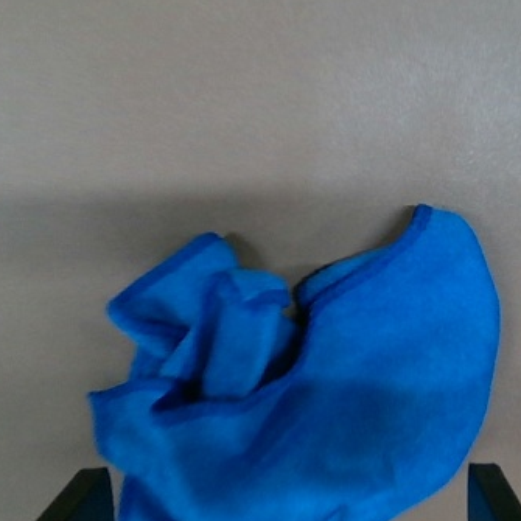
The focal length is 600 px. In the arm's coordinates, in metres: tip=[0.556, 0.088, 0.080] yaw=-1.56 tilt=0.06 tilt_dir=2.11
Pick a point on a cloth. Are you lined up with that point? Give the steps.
Cloth: at (327, 409)
Where the gripper would land: (308, 391)
Gap right in the image: about 0.008 m
Gap up in the image: about -0.006 m
Image right, in the arm's axes = (cos(yaw), sin(yaw)) = (cos(-1.56), sin(-1.56)) = (0.011, -1.000)
Image up, in the arm's axes = (-sin(yaw), cos(yaw)) = (1.000, 0.011)
Move = gap right * image right + gap up * image up = 0.008 * (0.011, -1.000) + (-0.006) * (1.000, 0.011) = (-0.006, -0.008) m
New position = tip + move = (0.556, 0.088) + (-0.006, -0.008) = (0.550, 0.080) m
Distance to move = sqrt((-0.006)^2 + (-0.008)^2) = 0.010 m
Lined up (within 0.02 m)? 0.010 < 0.02, so yes
